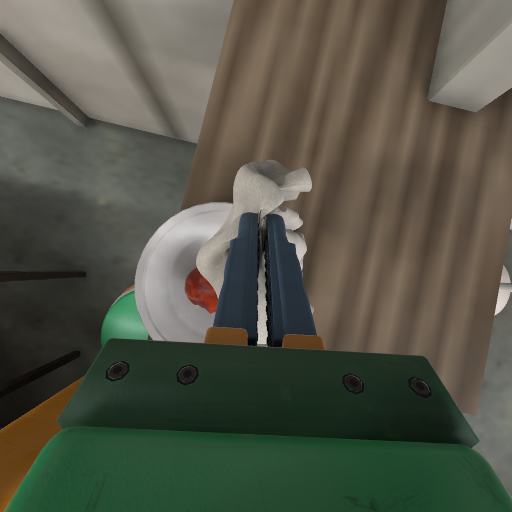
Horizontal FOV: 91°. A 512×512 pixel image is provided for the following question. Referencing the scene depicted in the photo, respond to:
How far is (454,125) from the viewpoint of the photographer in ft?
1.25

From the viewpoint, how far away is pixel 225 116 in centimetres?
37.2

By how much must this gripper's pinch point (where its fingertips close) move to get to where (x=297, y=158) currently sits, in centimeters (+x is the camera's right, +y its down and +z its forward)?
(5.8, -12.3, 20.4)

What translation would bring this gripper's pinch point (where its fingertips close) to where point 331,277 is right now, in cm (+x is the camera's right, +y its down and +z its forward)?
(10.6, 5.2, 19.6)

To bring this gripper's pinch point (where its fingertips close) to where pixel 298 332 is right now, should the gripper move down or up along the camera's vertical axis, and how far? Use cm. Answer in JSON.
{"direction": "down", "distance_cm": 4.5}

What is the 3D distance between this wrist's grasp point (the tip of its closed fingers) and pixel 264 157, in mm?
238

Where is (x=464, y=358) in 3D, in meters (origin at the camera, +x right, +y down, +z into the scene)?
(0.301, 0.148, 0.362)

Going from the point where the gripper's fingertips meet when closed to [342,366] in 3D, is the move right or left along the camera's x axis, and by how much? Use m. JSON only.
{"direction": "right", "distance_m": 0.017}

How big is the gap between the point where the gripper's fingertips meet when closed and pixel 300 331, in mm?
98

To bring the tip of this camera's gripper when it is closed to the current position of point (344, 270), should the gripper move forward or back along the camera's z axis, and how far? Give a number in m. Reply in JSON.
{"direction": "forward", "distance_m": 0.197}

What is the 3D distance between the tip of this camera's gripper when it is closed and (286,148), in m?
0.25

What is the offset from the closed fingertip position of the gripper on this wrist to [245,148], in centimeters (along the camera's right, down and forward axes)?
(-1.9, -13.8, 20.3)

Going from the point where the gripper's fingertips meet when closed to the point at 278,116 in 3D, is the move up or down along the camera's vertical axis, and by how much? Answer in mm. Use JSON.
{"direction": "up", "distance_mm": 187}

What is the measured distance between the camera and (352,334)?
14.17 inches

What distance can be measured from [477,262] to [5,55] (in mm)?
1340

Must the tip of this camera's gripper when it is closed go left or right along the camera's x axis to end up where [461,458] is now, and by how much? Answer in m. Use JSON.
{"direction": "right", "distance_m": 0.033}

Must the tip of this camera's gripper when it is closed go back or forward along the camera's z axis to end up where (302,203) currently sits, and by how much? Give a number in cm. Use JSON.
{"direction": "forward", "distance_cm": 20.1}

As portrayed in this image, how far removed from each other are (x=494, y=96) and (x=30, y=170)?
160.5 cm

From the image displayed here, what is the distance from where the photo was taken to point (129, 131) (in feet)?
3.88

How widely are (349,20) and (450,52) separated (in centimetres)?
15.3
